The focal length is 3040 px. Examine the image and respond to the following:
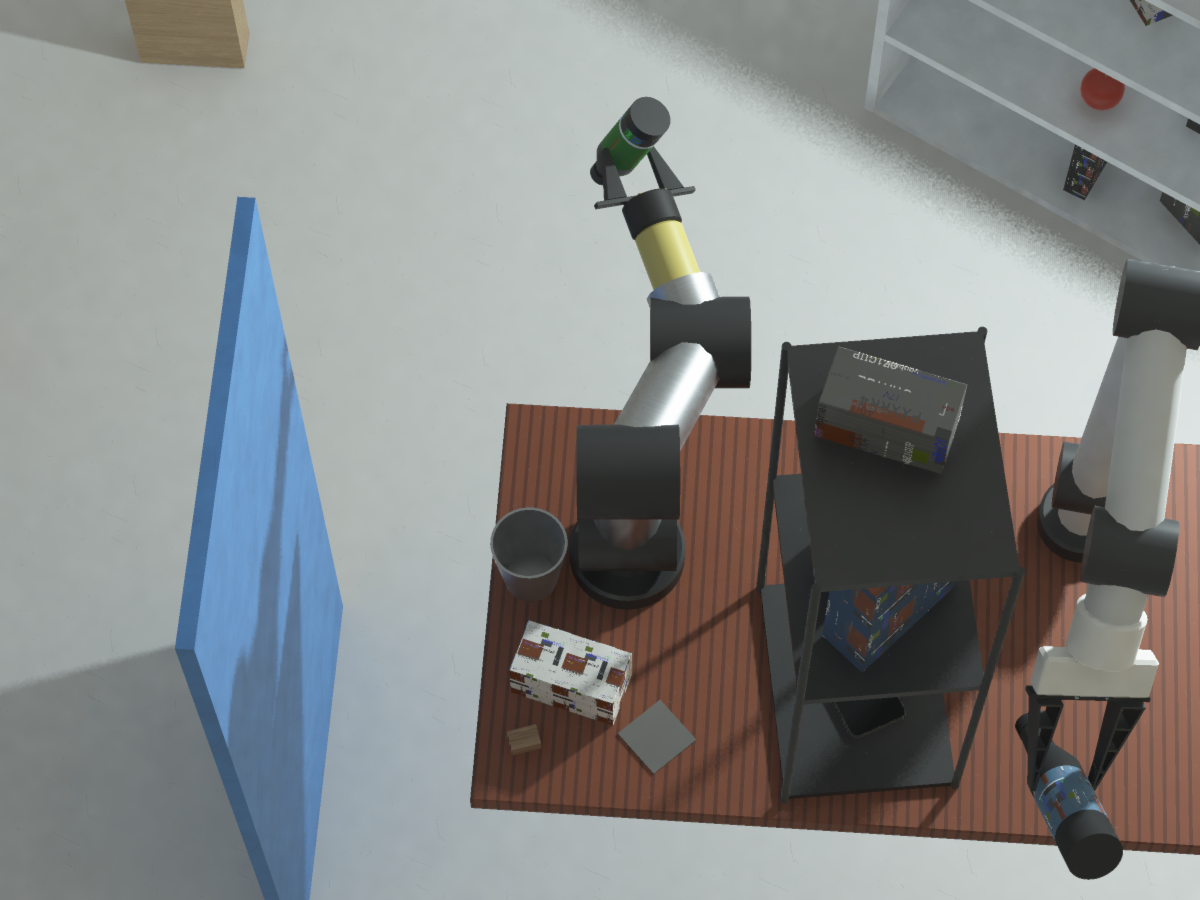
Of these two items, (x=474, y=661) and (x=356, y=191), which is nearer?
(x=474, y=661)

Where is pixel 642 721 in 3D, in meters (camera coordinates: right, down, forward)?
(0.049, 0.316, 3.542)

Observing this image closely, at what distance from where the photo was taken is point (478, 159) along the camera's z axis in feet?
15.44

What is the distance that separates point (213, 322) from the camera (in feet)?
15.05

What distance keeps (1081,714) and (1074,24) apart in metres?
1.19

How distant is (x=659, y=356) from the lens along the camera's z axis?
3.44 m

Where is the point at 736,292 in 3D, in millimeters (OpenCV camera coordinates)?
(207, -238, 4605)

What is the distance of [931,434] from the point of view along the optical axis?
2918 mm

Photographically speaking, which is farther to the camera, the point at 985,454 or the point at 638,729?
the point at 638,729

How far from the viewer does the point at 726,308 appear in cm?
345.4

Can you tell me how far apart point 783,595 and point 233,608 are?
66.9cm

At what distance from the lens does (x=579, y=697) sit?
3.50m

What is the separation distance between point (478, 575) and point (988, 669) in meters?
1.37

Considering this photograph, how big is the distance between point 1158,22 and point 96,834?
1878 mm

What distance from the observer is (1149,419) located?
302.0 cm

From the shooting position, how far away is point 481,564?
14.486ft

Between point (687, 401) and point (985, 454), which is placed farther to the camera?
point (687, 401)
